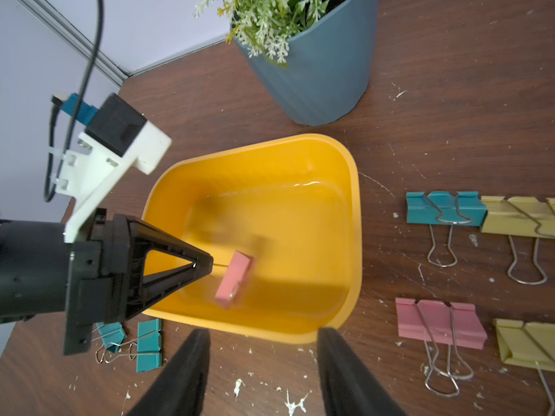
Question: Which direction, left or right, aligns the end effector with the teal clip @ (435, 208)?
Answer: right

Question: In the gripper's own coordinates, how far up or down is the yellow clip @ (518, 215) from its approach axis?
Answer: up 0.9 cm

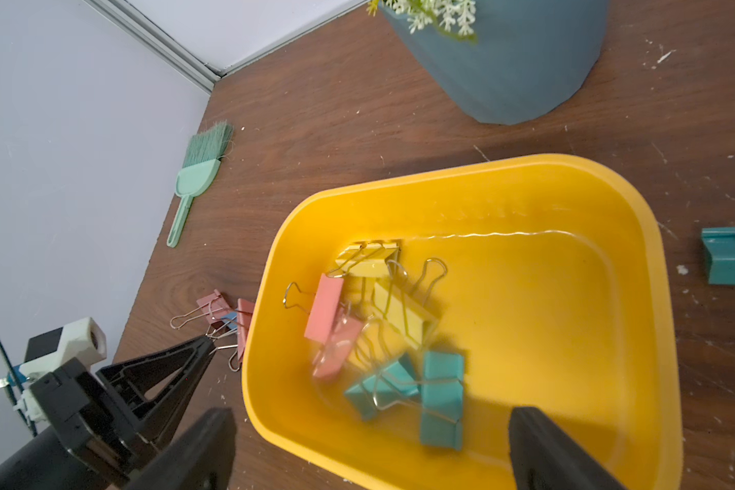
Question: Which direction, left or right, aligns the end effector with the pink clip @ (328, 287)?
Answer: left

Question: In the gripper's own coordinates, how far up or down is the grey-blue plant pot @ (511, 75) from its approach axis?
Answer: up 7.3 cm

